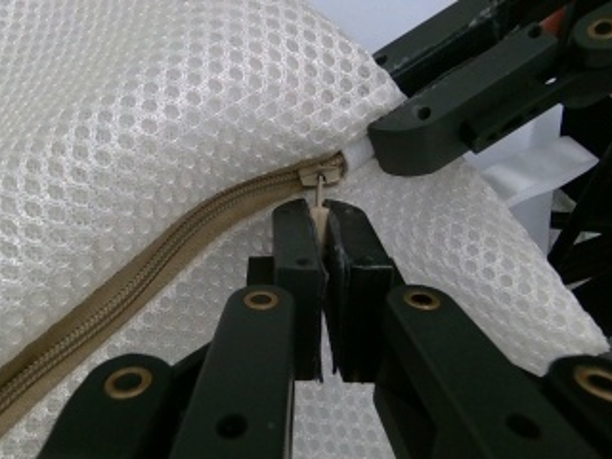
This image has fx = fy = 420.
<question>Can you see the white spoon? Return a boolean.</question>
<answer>False</answer>
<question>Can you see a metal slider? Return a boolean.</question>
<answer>True</answer>
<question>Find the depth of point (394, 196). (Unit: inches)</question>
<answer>5.6</answer>
